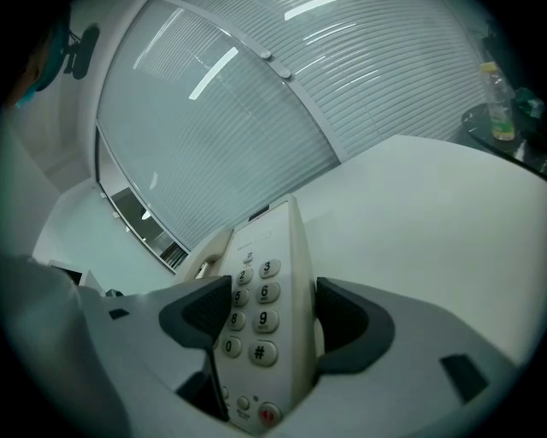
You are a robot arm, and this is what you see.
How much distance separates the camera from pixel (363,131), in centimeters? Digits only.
32.1

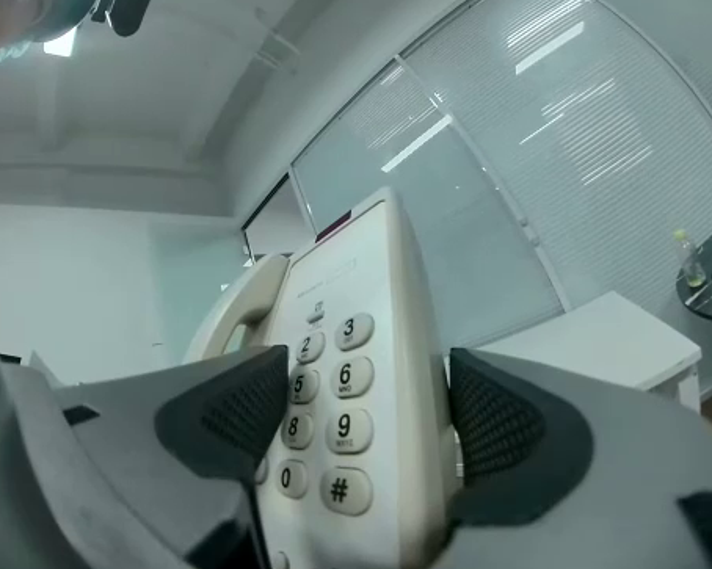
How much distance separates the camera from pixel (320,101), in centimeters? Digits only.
135.7

